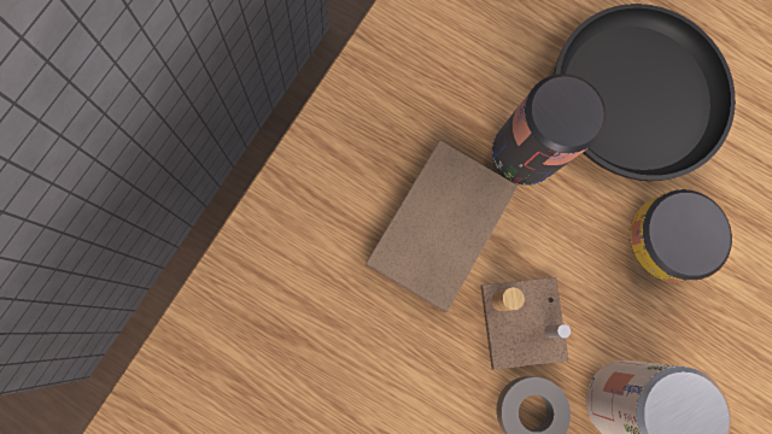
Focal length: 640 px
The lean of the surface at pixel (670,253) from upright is 90 deg.
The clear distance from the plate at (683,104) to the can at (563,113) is 6 millimetres.
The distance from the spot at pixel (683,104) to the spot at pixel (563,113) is 209 millimetres.
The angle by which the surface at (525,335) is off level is 0 deg.
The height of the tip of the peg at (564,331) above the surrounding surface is 37 millimetres.
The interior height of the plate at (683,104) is 18 millimetres.
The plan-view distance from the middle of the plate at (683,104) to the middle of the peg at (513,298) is 249 millimetres.
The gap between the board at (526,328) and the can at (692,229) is 82 millimetres.
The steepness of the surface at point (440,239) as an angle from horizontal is 0 deg.
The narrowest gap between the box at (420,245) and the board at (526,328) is 17 millimetres.
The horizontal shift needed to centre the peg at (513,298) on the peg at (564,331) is 53 millimetres.
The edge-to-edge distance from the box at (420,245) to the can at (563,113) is 5 millimetres.
